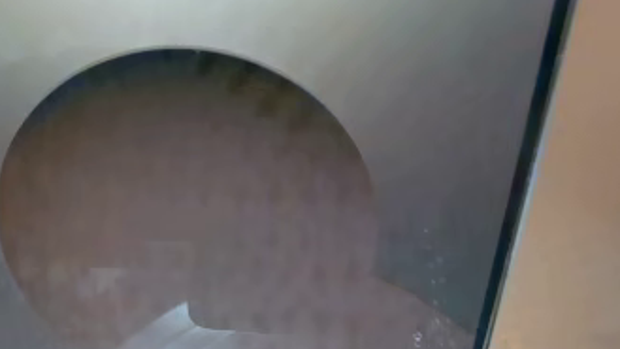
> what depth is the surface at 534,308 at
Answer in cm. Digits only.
92.1
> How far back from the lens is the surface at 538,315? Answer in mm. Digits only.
921
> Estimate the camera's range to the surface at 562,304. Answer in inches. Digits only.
36.2
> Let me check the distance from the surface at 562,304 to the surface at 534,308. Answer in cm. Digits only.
3.7
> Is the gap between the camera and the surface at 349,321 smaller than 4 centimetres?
nope
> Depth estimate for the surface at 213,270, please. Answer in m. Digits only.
0.078
